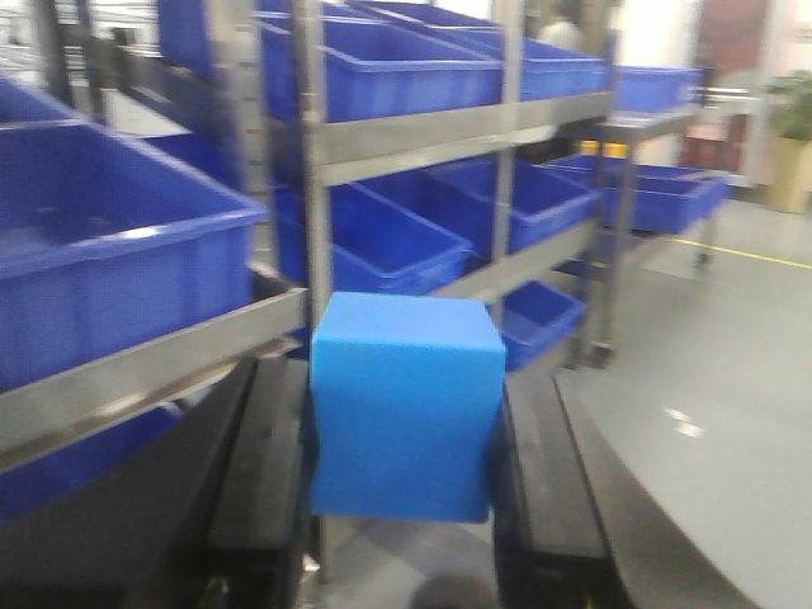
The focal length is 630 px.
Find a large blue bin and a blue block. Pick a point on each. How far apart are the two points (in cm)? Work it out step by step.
Large blue bin: pixel (124, 246), depth ≈ 68.7 cm
Blue block: pixel (407, 377), depth ≈ 10.4 cm
Offset across the image ≈ 29.6 cm
Depth offset = 68.7 - 10.4 = 58.3 cm
Straight-line distance = sqrt(offset across the image^2 + depth offset^2) = sqrt(29.6^2 + 58.3^2) = 65.4 cm
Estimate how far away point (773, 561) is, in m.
1.612
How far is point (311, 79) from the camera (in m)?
0.988
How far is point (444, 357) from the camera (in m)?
0.103
